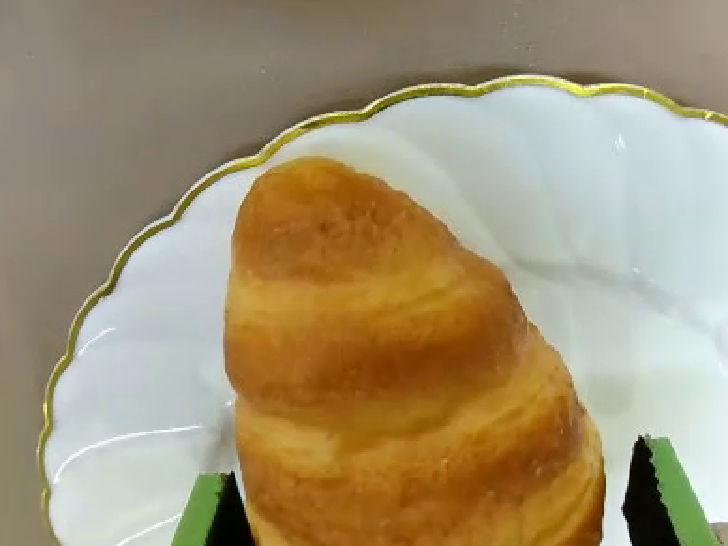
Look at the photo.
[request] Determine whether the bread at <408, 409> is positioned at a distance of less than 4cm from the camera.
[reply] nope
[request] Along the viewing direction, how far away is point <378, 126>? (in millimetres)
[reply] 116mm
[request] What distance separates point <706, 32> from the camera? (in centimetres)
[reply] 12.2cm
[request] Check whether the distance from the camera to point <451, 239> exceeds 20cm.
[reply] nope
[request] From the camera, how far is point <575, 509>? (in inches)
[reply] 4.5in
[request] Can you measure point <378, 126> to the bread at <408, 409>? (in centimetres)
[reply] 4.8cm
